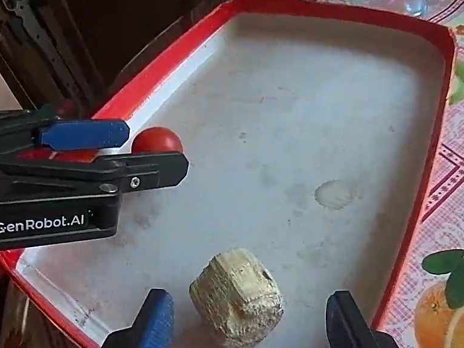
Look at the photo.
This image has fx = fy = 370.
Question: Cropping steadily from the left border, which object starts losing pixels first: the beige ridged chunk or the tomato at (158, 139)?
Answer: the tomato

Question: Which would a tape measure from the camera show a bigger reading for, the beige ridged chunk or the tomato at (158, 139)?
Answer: the tomato

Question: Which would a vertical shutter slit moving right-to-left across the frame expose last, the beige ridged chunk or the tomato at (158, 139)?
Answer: the tomato

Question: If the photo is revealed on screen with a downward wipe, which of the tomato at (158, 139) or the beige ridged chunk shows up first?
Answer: the tomato

